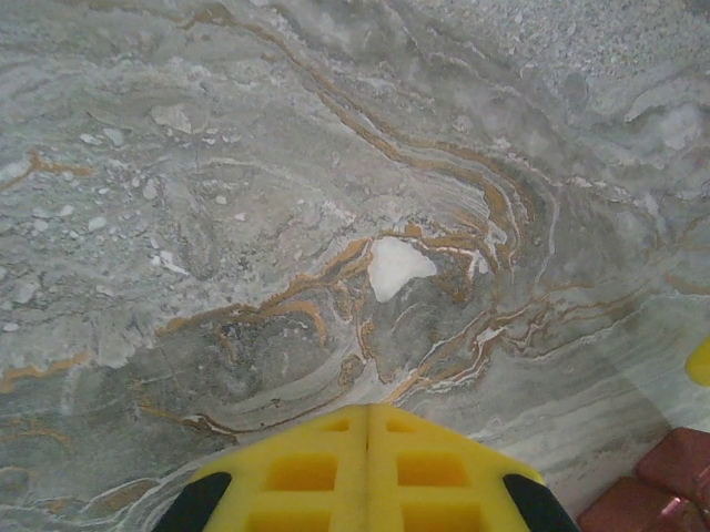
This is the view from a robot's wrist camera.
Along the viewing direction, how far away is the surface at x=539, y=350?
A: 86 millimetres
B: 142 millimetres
B
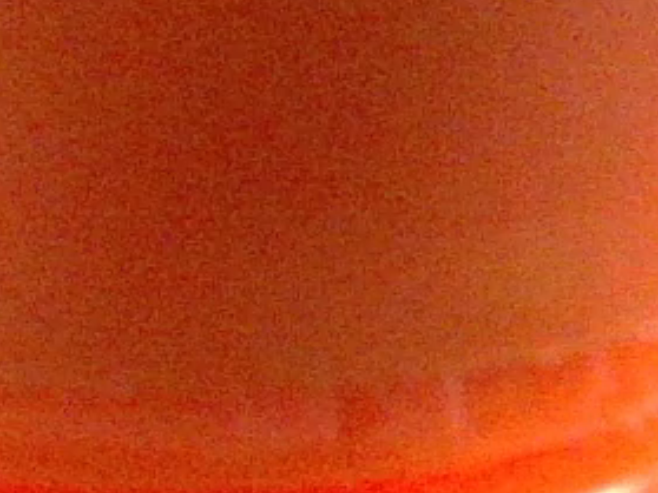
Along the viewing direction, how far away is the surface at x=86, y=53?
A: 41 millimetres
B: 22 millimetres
A
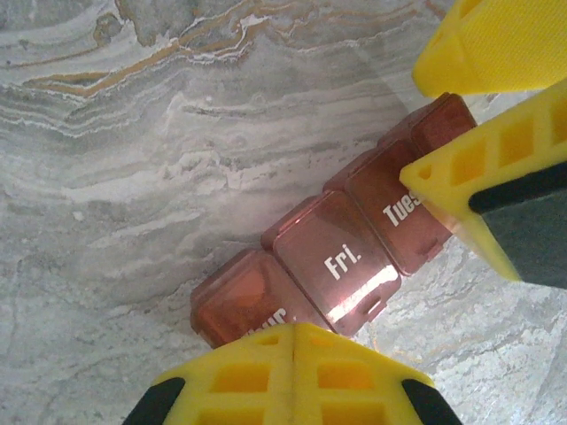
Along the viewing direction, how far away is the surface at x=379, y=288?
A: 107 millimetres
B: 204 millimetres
A
